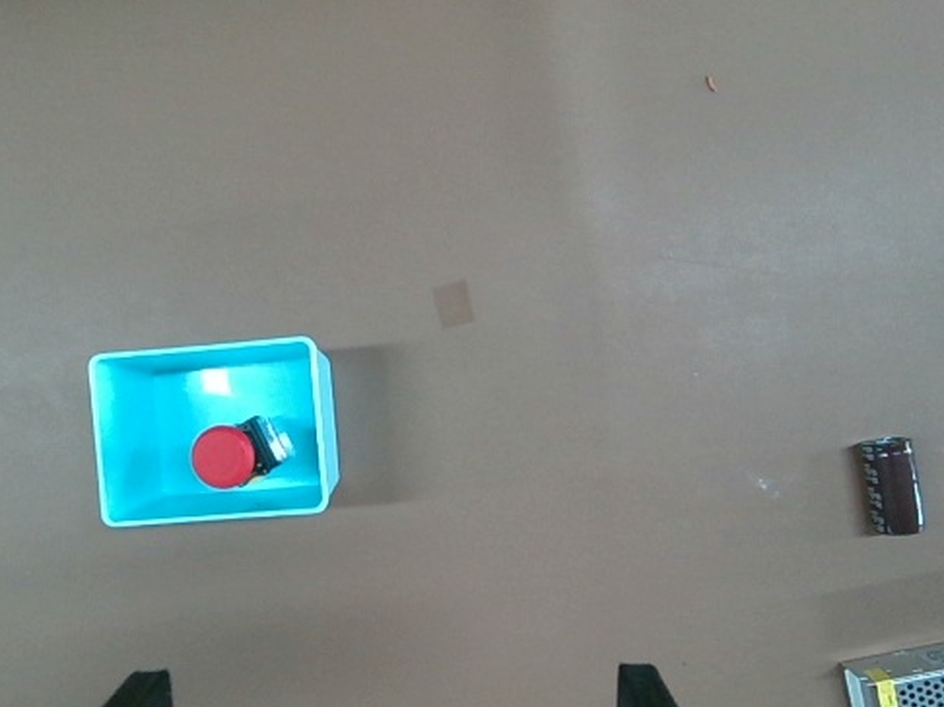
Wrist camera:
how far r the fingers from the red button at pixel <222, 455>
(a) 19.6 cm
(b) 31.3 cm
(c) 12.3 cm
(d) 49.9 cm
b
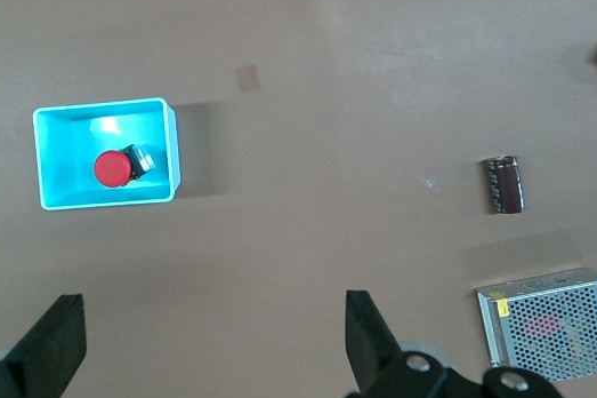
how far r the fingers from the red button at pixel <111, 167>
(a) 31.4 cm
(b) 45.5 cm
a
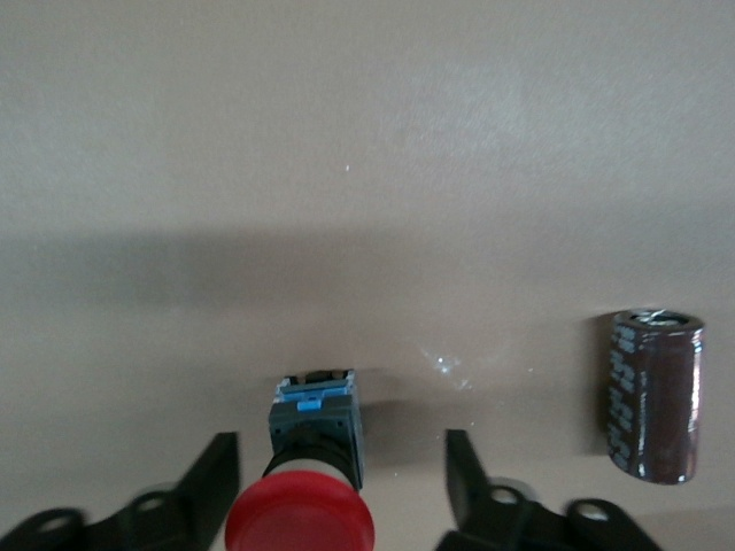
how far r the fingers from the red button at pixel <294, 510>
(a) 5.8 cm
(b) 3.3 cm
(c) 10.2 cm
a
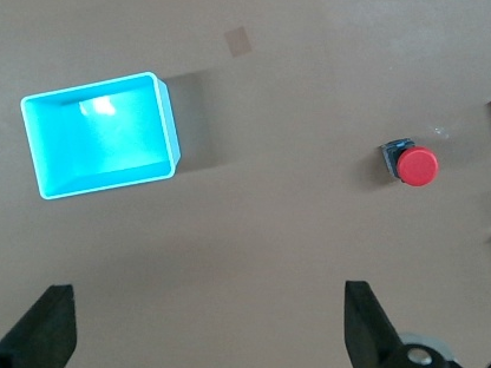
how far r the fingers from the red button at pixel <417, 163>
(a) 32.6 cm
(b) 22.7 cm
a
